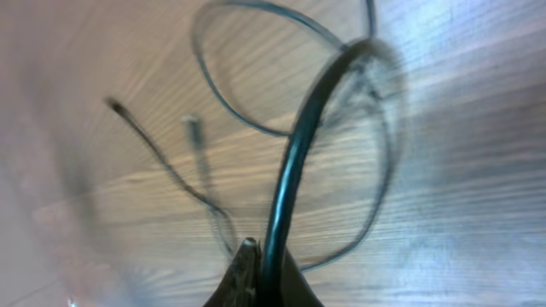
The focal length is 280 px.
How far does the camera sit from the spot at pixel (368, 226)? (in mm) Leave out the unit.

220

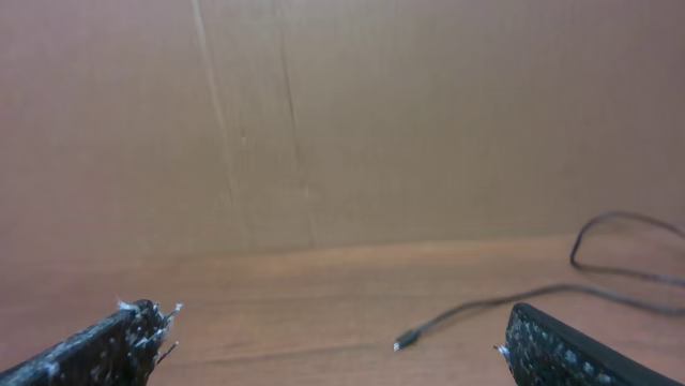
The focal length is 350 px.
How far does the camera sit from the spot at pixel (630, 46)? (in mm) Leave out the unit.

487

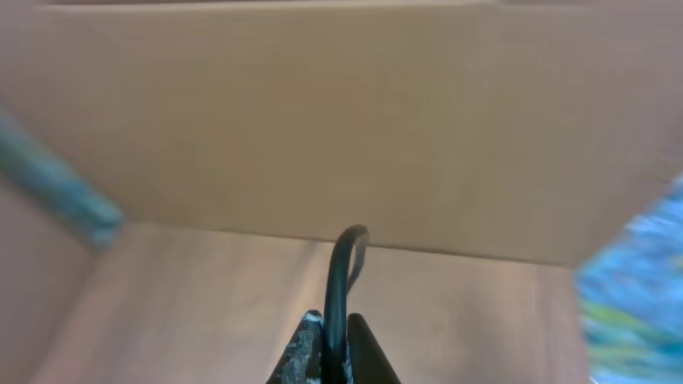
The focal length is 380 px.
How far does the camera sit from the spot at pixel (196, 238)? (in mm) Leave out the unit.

688

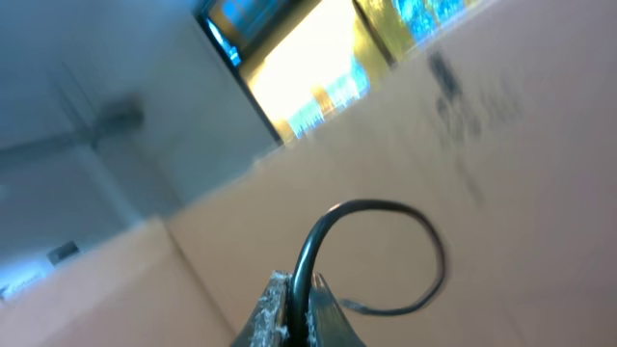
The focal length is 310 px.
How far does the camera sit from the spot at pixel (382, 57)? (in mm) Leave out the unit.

2455

